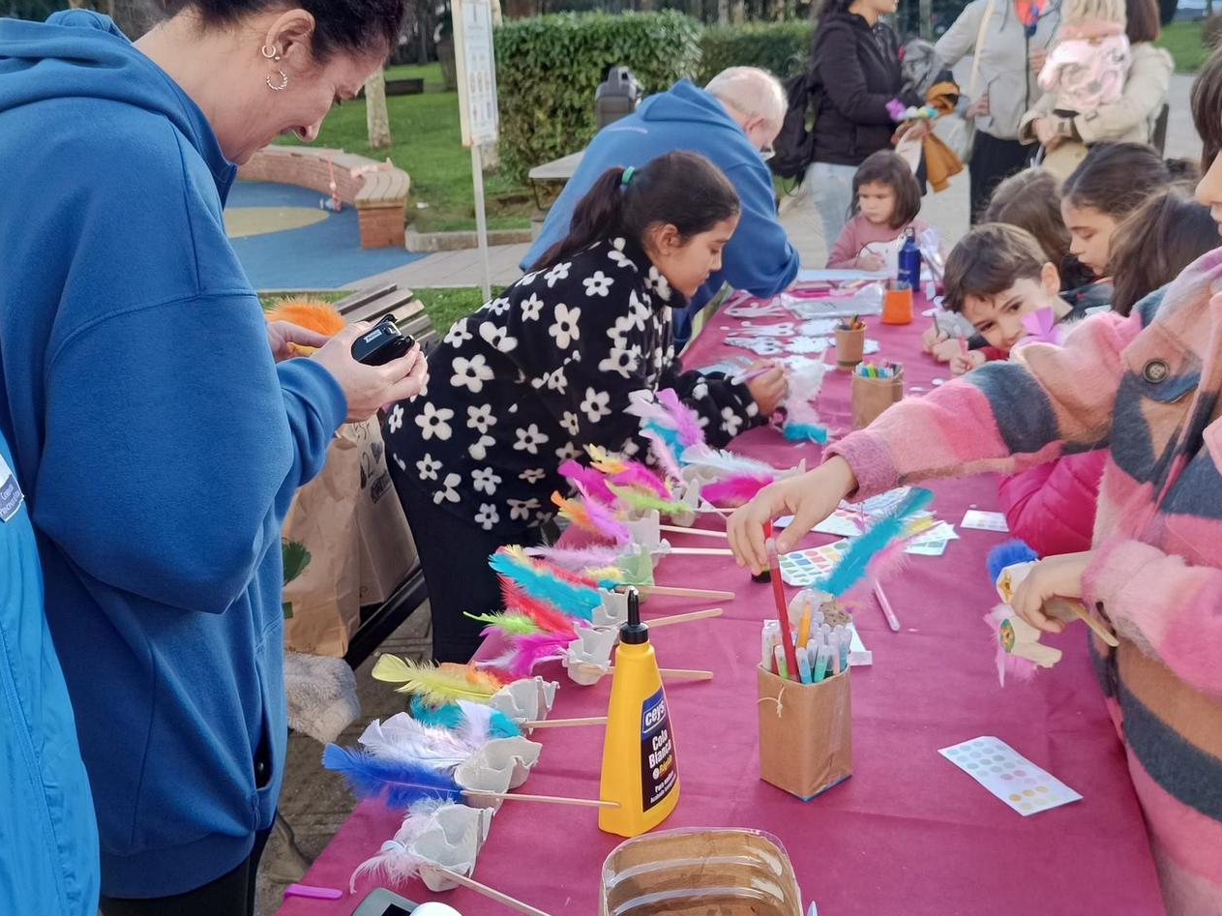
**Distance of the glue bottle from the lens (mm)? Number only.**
1145

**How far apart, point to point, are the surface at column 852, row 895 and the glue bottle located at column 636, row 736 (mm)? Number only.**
207

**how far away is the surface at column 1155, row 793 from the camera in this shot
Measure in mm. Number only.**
1189

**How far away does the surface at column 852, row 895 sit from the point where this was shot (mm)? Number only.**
1101

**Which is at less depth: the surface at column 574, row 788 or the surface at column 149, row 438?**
surface at column 149, row 438

